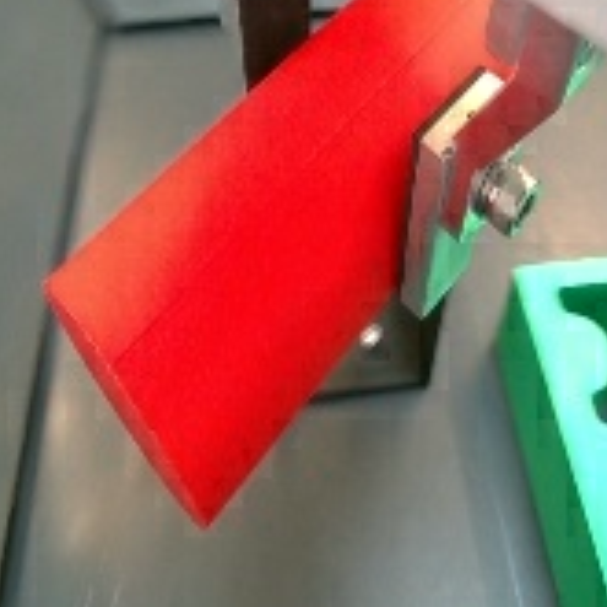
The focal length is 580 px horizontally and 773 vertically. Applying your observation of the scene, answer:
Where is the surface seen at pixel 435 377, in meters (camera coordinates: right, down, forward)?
(0.077, 0.032, 0.332)

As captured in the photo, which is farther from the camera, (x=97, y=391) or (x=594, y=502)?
(x=97, y=391)

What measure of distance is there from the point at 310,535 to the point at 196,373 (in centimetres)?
19.4

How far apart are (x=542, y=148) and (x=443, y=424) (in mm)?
198

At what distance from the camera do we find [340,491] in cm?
30.1

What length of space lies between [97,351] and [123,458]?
21.7 cm

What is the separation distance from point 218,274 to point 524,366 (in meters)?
0.225

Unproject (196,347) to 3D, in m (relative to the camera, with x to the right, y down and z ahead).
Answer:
(-0.021, 0.007, 0.115)

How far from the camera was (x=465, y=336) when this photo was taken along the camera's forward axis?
34.4cm

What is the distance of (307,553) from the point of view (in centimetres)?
28.7

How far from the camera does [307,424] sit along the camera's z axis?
320 millimetres

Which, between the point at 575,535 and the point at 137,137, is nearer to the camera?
the point at 575,535

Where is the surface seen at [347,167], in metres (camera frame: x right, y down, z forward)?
(0.010, -0.023, 0.130)

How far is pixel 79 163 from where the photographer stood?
424 millimetres

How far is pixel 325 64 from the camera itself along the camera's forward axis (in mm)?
143

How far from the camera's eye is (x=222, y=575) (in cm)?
28.3

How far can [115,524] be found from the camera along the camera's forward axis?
297 mm

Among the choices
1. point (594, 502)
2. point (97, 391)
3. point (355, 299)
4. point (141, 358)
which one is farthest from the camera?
point (97, 391)

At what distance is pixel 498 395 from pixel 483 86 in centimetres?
22.5

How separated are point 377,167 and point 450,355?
22.1cm

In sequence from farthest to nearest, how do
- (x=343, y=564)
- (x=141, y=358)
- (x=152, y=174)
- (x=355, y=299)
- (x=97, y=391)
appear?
(x=152, y=174), (x=97, y=391), (x=343, y=564), (x=355, y=299), (x=141, y=358)

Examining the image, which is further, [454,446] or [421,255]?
[454,446]

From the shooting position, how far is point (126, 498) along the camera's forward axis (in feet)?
0.996
